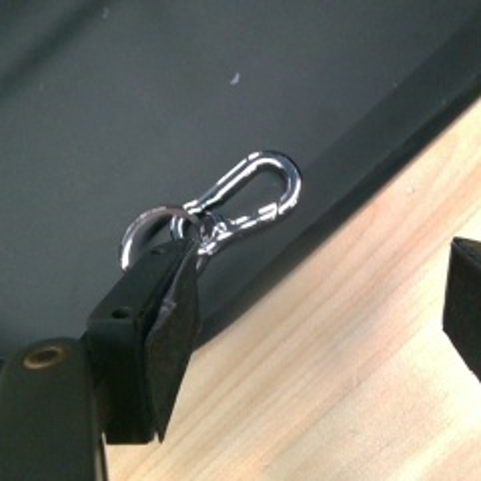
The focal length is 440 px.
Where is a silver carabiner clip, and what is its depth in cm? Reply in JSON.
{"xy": [229, 229], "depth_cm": 15.2}
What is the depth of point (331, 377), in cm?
16.1
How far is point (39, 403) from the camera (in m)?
0.058
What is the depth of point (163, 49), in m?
0.149
